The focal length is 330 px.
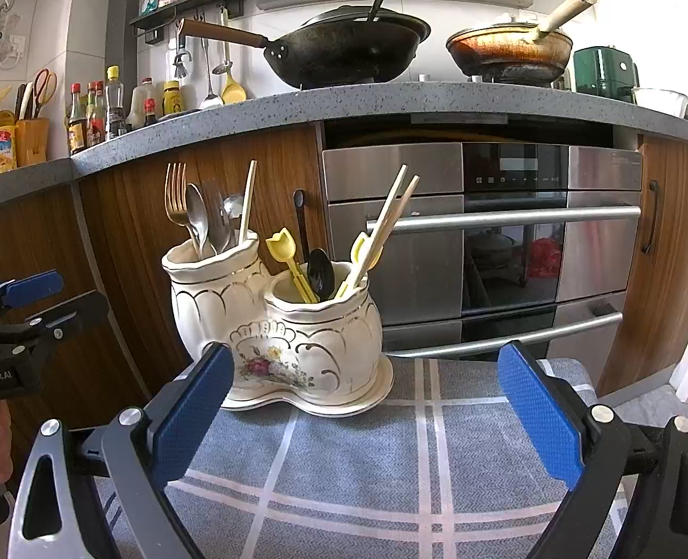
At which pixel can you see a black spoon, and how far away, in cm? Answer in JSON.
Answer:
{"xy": [319, 270], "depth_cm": 27.0}

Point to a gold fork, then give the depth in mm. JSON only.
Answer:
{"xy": [175, 197], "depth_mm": 269}

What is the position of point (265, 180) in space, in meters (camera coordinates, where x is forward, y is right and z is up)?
(0.451, -0.114, 0.141)

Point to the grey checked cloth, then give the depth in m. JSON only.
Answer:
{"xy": [420, 466], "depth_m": 0.214}

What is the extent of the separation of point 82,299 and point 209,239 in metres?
0.150

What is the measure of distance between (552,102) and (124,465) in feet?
1.799

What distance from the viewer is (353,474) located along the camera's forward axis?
0.711 ft

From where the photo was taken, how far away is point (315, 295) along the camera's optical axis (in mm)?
275

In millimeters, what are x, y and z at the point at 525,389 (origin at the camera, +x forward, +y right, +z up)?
(86, 55, -35)

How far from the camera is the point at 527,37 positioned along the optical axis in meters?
0.455

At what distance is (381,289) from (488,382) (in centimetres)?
26.1

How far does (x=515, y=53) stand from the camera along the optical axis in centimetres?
49.5

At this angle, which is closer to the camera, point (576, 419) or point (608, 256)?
point (576, 419)

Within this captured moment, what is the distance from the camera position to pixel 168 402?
76mm

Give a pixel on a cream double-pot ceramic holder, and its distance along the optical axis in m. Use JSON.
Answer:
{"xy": [280, 329], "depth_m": 0.235}

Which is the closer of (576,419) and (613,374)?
(576,419)

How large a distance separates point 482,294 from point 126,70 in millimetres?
1246

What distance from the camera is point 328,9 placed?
2.540ft

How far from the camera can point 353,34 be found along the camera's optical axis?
1.595 feet

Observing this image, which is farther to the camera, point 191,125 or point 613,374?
point 613,374

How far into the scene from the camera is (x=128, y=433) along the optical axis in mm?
61
